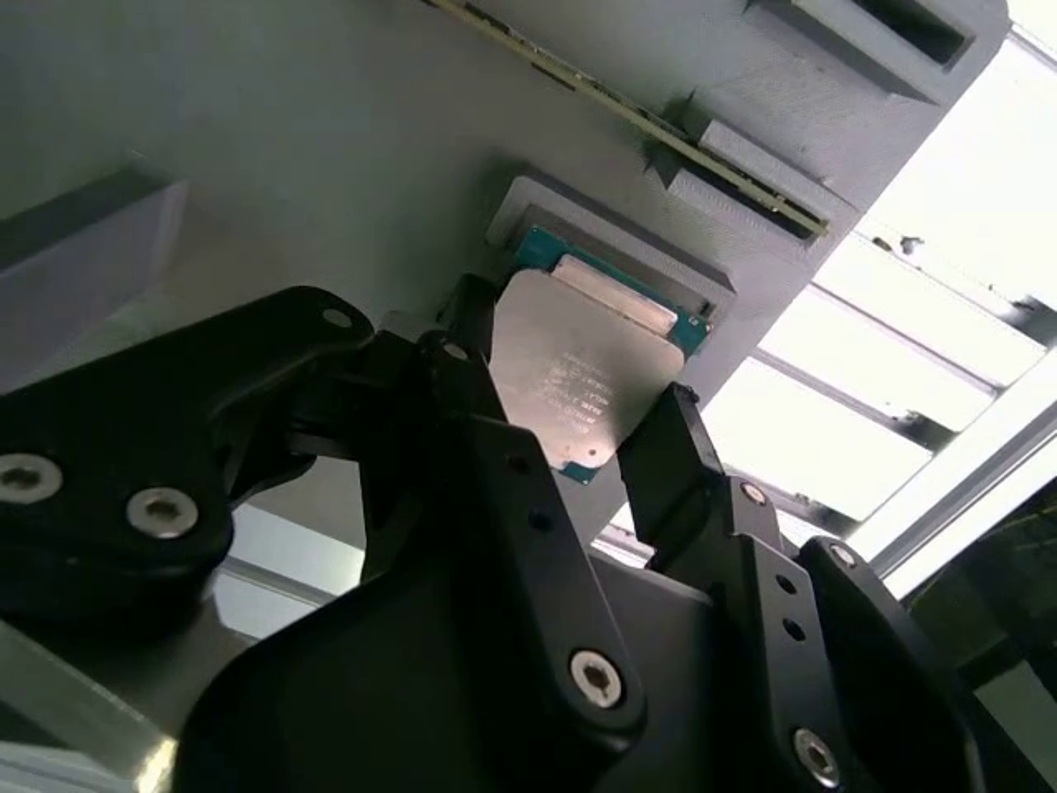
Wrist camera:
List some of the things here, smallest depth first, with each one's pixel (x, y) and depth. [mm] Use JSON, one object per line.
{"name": "gray plastic block", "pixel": [922, 50], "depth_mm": 113}
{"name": "gray plastic block", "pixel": [681, 179], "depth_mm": 123}
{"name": "gray plastic block", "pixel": [68, 261], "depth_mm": 124}
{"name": "gray plastic block", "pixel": [692, 283], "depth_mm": 148}

